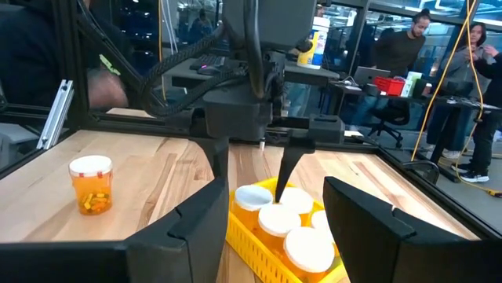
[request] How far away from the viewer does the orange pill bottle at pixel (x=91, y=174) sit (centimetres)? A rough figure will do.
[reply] The depth is 30 cm.
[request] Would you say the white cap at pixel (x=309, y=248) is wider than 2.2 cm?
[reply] Yes.
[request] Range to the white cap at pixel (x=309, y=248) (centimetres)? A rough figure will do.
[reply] 23 cm, roughly.
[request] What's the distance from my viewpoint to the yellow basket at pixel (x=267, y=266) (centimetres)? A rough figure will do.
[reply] It's about 25 cm away.
